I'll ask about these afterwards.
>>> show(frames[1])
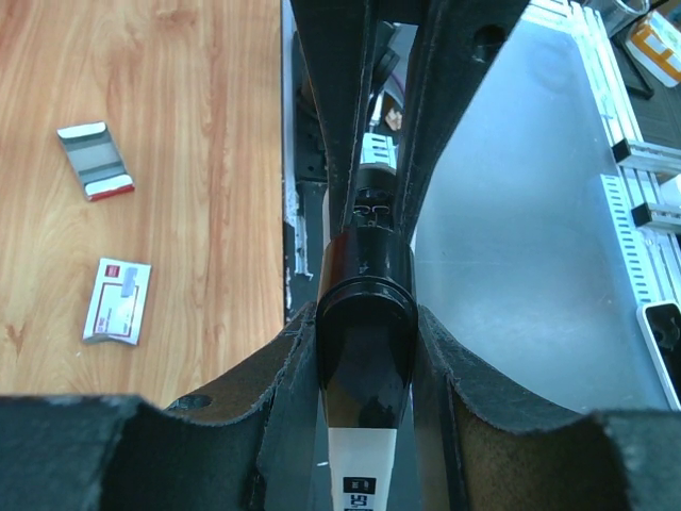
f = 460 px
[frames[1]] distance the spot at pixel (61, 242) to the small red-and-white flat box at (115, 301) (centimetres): 7
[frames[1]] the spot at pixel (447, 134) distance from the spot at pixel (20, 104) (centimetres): 44
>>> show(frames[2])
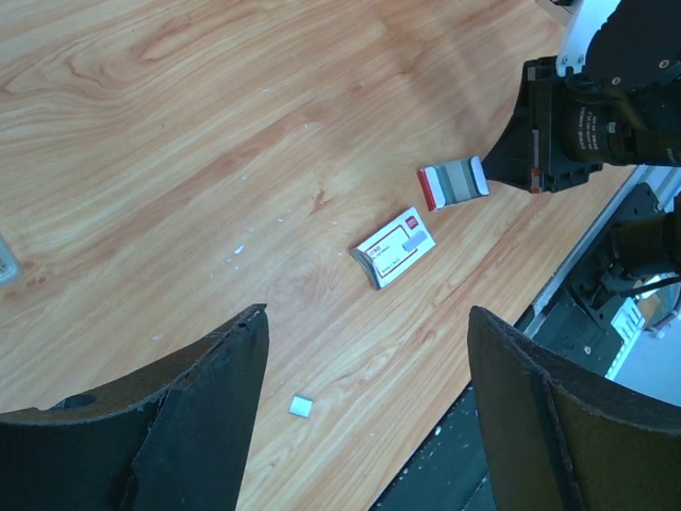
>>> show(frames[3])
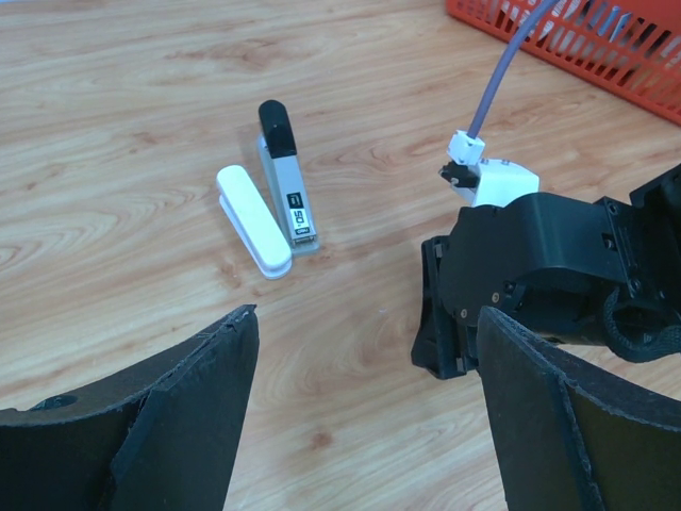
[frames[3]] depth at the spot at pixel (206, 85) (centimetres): 53
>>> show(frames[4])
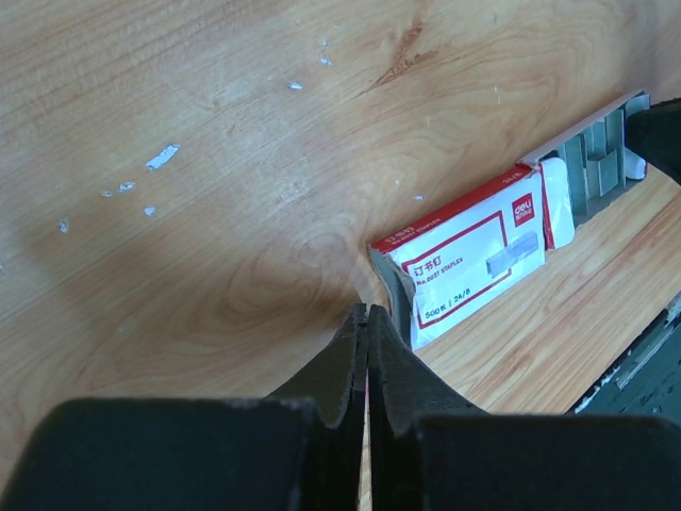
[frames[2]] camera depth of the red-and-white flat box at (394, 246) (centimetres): 37
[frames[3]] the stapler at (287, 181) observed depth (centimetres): 43
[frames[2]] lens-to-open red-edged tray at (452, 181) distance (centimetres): 41
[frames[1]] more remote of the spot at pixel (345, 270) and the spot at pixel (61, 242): spot at pixel (61, 242)
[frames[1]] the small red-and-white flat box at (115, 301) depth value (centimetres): 38
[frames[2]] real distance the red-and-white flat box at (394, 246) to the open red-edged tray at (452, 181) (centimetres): 9
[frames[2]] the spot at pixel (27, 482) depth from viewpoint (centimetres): 5
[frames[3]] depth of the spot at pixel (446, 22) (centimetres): 63
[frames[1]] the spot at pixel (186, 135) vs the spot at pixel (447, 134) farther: spot at pixel (186, 135)
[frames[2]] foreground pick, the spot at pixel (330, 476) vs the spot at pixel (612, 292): spot at pixel (330, 476)
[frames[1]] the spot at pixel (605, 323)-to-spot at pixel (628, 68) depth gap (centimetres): 187
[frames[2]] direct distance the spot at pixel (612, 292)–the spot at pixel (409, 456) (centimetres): 29
